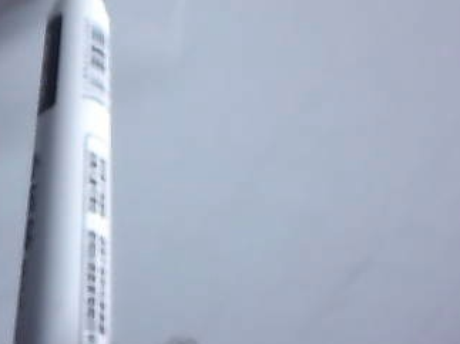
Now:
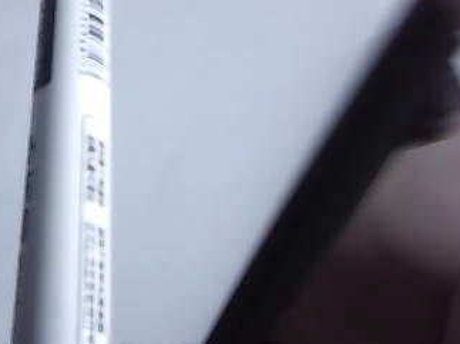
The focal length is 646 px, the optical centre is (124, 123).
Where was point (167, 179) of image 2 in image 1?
[327, 302]
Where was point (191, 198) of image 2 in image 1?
[357, 326]
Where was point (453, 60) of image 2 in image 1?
out of view
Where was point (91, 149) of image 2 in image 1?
moved
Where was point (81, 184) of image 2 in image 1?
moved
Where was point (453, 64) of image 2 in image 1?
out of view
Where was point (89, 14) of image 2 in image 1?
moved
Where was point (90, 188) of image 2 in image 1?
moved
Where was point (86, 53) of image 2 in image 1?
moved
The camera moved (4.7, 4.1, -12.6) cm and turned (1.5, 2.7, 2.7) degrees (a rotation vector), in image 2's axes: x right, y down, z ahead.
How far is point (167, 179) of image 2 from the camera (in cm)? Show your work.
Same point in image 1: (327, 302)
Lens distortion: small
Without the rotation = (327, 302) rotated by (-1.5, -2.7, -2.7) degrees = (304, 309)
Shift in x = 304 - 167 = 137 px
Pixels from centre = 304 - 124 = 180 px
Depth = (focal length * move right - pixels from centre * move ahead) / shift = (646 * 4.7 - 180 * (-12.6)) / 137 = (3036.2 - (-2268)) / 137 = 5304.2 / 137 = 38.7 cm
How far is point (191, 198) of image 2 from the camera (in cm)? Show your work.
Same point in image 1: (357, 326)
Lens distortion: small
Without the rotation = (357, 326) rotated by (-1.5, -2.7, -2.7) degrees = (334, 331)
Shift in x = 334 - 191 = 143 px
Pixels from centre = 334 - 124 = 210 px
Depth = (focal length * move right - pixels from centre * move ahead) / shift = (646 * 4.7 - 210 * (-12.6)) / 143 = (3036.2 - (-2646)) / 143 = 5682.2 / 143 = 39.7 cm
